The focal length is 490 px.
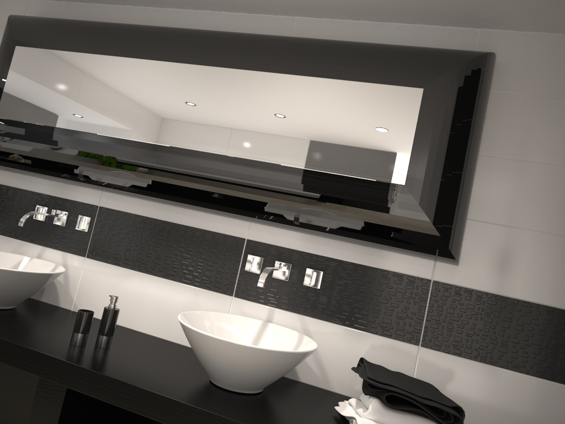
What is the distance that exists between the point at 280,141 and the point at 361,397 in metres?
1.08

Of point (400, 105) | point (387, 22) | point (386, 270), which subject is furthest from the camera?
point (387, 22)

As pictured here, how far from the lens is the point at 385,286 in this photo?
2.10 metres

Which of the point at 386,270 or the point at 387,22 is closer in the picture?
the point at 386,270

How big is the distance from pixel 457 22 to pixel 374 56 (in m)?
0.45

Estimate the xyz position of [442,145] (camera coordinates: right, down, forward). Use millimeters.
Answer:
(620, -195, 1891)

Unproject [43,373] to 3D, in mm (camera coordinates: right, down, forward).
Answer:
(-861, 639, 1760)

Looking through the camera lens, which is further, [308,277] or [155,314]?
[155,314]

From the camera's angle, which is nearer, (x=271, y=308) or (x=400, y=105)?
(x=400, y=105)

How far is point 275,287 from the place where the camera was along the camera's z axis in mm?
2242

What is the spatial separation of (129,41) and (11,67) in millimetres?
699

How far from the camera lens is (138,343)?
218cm

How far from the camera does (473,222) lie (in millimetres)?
2043

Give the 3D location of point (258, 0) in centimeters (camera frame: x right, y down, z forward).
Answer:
(-12, -94, 235)

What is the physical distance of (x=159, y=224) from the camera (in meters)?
2.47

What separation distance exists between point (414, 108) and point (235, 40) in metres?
0.89

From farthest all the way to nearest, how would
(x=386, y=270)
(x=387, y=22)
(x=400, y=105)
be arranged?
(x=387, y=22) → (x=386, y=270) → (x=400, y=105)

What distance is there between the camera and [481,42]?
215cm

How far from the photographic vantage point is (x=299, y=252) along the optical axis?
2236 mm

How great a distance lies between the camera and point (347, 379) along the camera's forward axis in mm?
2089

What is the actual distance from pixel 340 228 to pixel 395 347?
555 millimetres

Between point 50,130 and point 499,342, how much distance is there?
227cm

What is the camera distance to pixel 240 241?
2.33 metres
